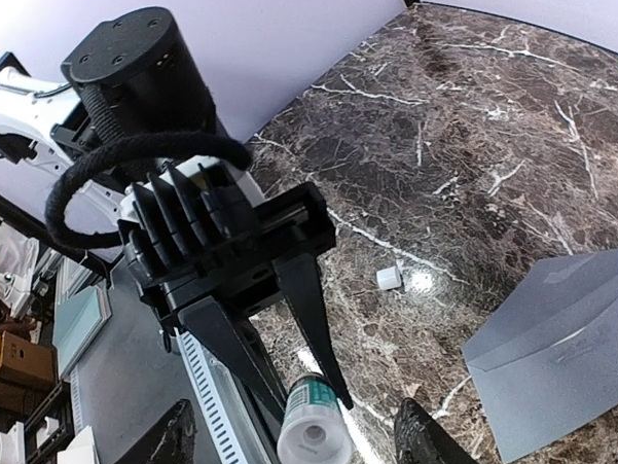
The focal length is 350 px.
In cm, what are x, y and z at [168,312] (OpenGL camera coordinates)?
(-7.1, -4.0, -16.4)

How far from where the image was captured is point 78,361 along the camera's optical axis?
656 mm

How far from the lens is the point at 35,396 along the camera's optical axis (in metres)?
1.979

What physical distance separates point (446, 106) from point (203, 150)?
0.500m

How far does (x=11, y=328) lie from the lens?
2.238 m

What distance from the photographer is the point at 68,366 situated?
0.647 meters

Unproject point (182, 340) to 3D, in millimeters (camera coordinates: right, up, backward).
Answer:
(-200, -172, -518)

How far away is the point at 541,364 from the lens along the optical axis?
268 mm

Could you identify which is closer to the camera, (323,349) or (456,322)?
(323,349)

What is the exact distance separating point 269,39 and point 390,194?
44.3 cm

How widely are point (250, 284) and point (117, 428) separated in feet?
1.818

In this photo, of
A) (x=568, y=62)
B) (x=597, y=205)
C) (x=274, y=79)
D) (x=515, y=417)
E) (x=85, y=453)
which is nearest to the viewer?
(x=515, y=417)

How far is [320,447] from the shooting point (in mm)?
102

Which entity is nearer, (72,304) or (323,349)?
(323,349)

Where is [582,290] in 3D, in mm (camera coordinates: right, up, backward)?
(276, -57, -278)

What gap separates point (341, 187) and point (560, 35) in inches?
19.01

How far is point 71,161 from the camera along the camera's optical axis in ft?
0.755

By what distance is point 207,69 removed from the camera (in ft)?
2.074

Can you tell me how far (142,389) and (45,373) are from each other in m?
2.517

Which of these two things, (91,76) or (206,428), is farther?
(206,428)

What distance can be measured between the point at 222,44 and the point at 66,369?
80.1 centimetres

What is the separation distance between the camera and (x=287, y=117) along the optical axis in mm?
692

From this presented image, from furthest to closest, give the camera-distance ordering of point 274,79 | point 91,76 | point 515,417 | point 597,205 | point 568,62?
1. point 274,79
2. point 568,62
3. point 597,205
4. point 515,417
5. point 91,76
